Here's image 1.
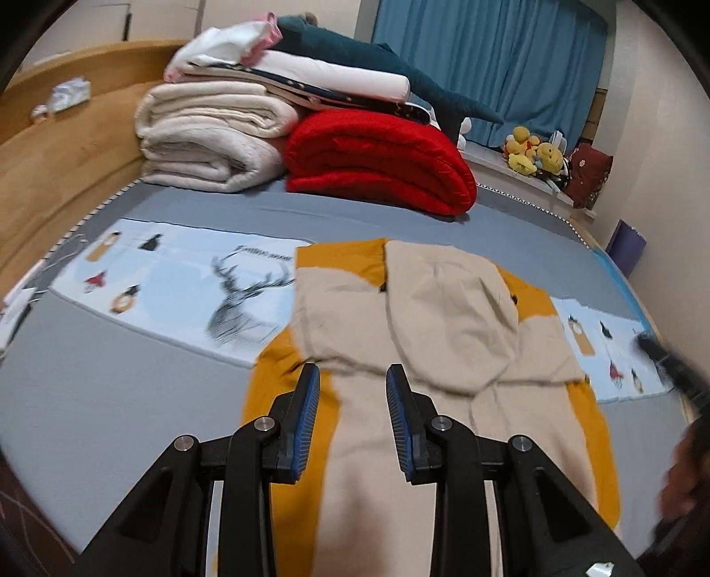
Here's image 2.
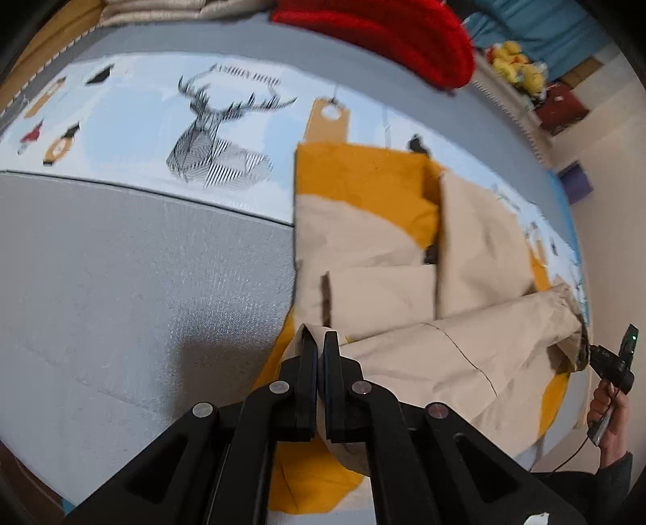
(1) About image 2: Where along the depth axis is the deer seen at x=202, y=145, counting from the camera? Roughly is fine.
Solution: ~23 centimeters
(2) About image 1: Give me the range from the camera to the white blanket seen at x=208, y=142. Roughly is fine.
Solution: ~60 centimeters
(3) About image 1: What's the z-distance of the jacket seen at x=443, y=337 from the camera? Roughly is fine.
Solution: ~41 centimeters
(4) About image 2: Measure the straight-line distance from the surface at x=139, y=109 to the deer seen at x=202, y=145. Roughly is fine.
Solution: ~14 centimeters
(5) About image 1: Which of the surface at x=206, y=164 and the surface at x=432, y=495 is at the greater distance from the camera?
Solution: The surface at x=206, y=164
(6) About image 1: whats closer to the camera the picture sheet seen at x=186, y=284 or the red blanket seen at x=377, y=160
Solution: The picture sheet
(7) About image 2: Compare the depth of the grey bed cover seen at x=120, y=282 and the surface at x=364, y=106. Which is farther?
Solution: The surface at x=364, y=106
